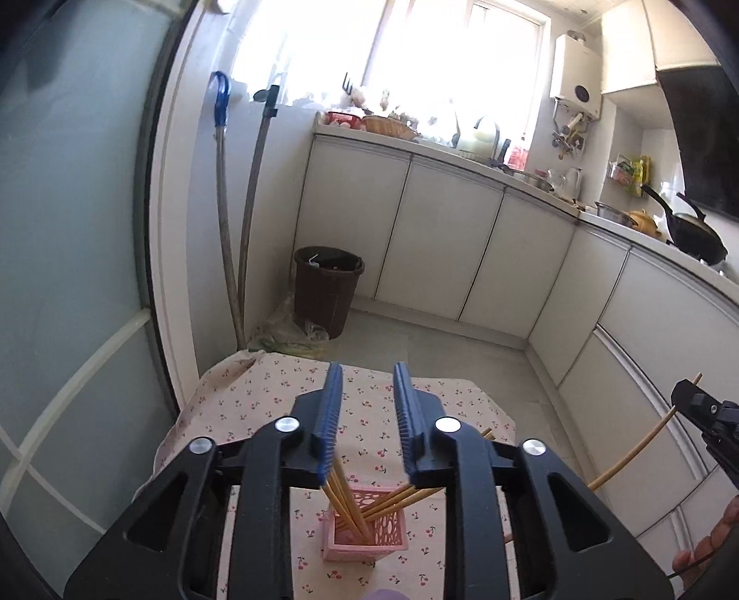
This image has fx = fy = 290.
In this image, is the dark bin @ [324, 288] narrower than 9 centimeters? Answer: No.
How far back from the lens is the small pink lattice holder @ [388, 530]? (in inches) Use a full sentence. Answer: Looking through the camera, the small pink lattice holder @ [388, 530] is about 9.2 inches away.
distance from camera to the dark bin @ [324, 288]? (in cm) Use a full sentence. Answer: The range from the camera to the dark bin @ [324, 288] is 96.2 centimeters.
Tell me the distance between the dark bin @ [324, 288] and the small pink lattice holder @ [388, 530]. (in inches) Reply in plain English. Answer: Straight-line distance, the dark bin @ [324, 288] to the small pink lattice holder @ [388, 530]: 31.6 inches.
